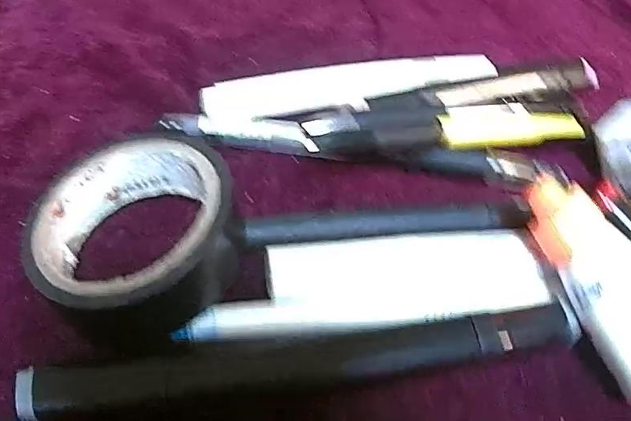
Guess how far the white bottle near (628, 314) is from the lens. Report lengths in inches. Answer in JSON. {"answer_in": 4.0}
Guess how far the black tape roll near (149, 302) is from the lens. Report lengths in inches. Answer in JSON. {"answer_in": 4.2}
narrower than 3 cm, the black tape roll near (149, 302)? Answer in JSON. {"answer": false}
